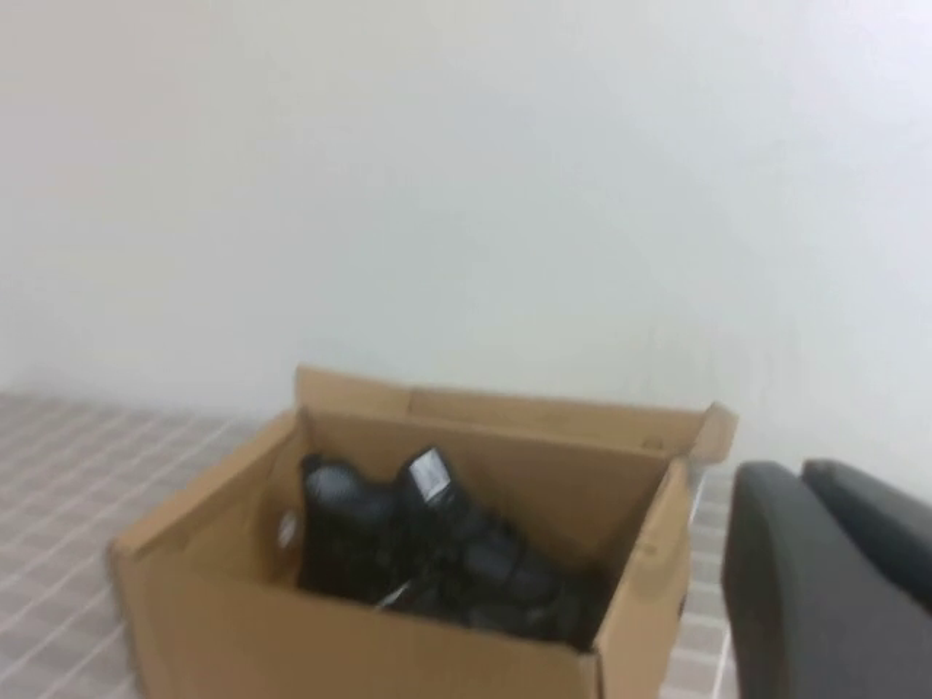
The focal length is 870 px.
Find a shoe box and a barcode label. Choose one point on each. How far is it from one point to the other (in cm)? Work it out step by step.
Shoe box: at (590, 479), depth ≈ 62.8 cm
Barcode label: at (428, 469), depth ≈ 62.7 cm
Offset in the image plane ≈ 11.6 cm
Depth offset = 62.8 - 62.7 = 0.1 cm
Straight-line distance = √(offset in the image plane² + depth offset²) = √(11.6² + 0.1²) = 11.6 cm
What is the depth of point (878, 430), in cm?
74.3
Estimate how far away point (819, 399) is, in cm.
75.2
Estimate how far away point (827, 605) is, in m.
0.081
